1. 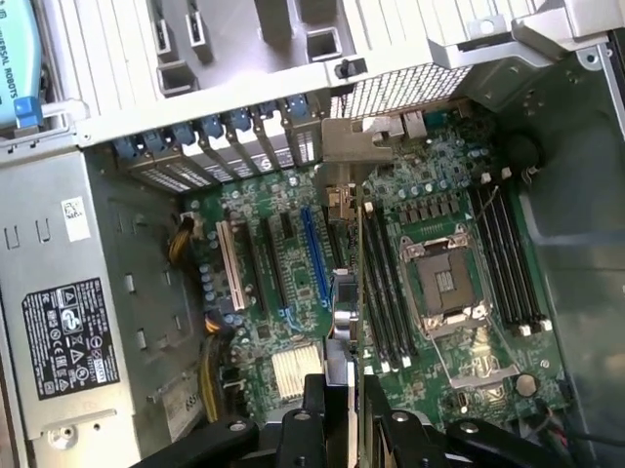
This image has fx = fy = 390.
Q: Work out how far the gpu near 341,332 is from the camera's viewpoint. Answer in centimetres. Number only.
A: 13.9
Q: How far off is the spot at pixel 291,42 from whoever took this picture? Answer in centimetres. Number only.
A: 41.0
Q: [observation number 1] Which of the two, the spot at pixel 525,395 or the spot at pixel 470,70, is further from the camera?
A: spot at pixel 525,395
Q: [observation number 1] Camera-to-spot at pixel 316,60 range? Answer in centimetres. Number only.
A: 36.8
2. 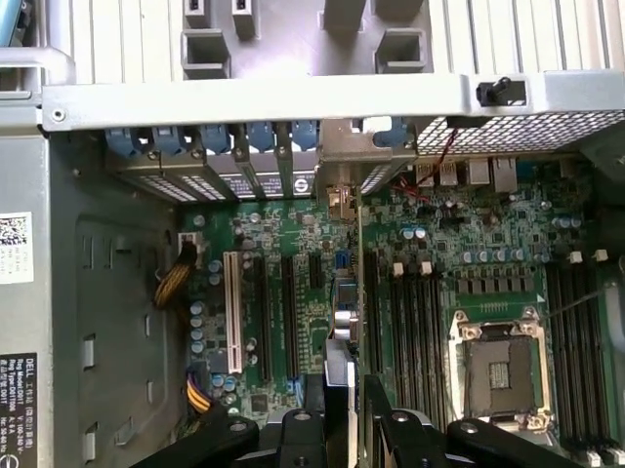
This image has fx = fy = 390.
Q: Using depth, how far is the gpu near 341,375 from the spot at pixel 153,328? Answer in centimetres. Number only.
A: 15.5
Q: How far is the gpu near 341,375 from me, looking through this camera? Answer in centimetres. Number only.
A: 12.2
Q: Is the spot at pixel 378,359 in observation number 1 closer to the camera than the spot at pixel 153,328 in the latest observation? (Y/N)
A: N
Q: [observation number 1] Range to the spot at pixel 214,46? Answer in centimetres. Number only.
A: 41.0
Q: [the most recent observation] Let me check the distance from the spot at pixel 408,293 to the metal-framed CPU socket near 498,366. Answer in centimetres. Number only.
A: 9.0
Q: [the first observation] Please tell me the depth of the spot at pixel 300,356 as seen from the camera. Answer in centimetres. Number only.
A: 36.6
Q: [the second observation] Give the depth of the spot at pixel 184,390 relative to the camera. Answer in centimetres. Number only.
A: 27.6
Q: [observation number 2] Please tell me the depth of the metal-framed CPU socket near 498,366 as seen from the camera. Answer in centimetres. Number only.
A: 29.1
